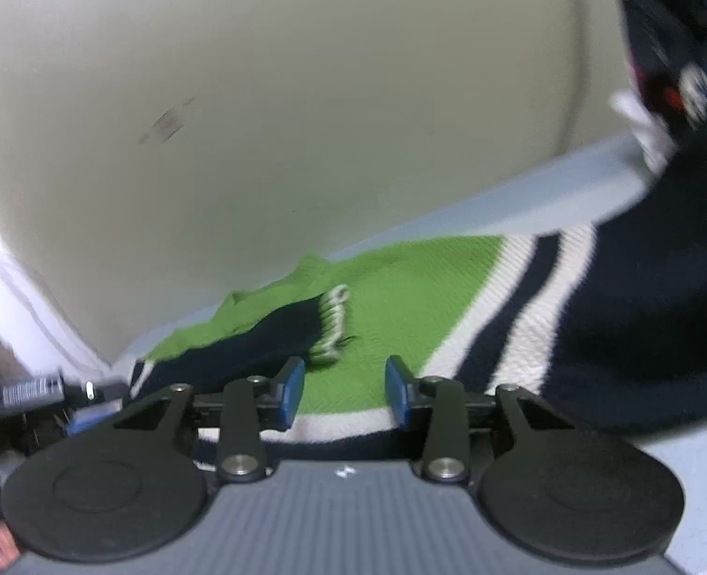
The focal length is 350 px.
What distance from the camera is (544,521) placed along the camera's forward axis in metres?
0.039

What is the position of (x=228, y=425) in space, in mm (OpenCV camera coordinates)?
(-29, 31, 72)

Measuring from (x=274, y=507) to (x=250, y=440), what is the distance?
0.072ft

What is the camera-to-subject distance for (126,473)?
4.7 centimetres

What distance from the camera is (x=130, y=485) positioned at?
45mm

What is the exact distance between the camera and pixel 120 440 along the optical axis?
2.19 inches

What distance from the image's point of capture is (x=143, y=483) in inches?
1.81

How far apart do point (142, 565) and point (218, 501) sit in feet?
0.060

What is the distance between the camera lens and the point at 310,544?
39 millimetres

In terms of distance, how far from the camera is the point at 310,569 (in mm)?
35

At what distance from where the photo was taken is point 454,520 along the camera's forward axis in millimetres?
43

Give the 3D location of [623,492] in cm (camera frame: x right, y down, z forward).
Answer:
(5.0, 3.6, 4.1)

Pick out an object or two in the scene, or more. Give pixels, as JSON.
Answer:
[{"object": "ribbed cuff", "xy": [331, 318]}, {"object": "sweater", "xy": [399, 300]}]

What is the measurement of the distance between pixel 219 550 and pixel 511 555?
0.139 ft
